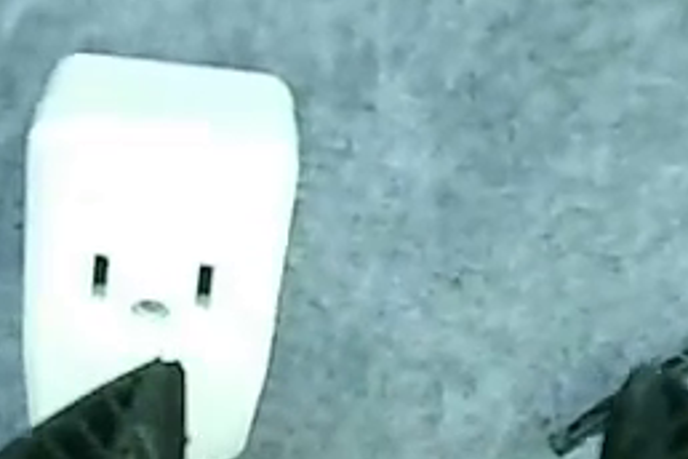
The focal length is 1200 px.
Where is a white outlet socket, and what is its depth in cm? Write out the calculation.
Pixel: (161, 241)
Edges: (24, 244), (281, 275)
Size in the image = √((281 − 24)² + (275 − 244)²) = 259 px
Physical size ≈ 2.9 cm
Distance = focal length × physical size / size in the image = 1200 × 2.9 / 259 = 13.4 cm
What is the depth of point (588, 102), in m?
0.15
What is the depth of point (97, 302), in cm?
13.8
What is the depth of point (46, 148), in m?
0.13
